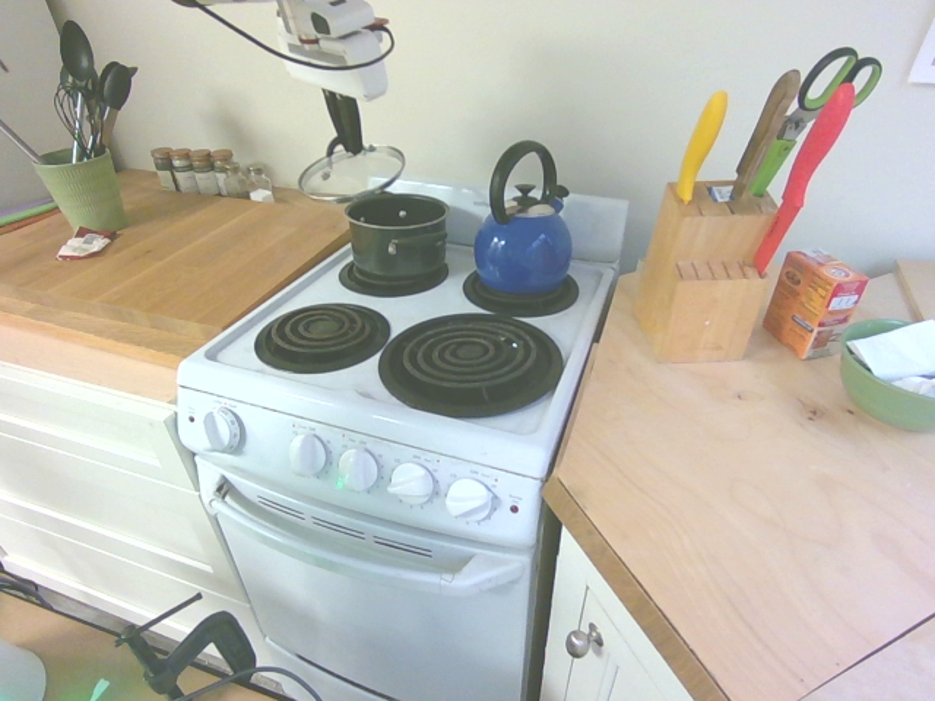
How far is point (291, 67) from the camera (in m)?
0.816
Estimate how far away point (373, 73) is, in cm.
71.2
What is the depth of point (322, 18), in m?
0.672
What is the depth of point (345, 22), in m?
0.673
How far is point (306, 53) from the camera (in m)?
0.771
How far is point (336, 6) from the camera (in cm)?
68.2
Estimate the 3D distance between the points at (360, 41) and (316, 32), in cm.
5.5
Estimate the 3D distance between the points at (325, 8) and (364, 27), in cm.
4.9
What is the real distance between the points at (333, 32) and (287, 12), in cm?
7.7
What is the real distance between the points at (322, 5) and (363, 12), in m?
0.049
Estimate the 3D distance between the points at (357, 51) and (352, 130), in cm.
14.3
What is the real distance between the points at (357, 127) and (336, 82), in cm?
8.1
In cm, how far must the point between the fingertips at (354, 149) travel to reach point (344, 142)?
1.9
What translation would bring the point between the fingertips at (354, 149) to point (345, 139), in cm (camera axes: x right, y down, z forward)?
-0.9, -0.8, -2.1
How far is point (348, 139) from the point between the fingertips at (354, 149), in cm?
2.8
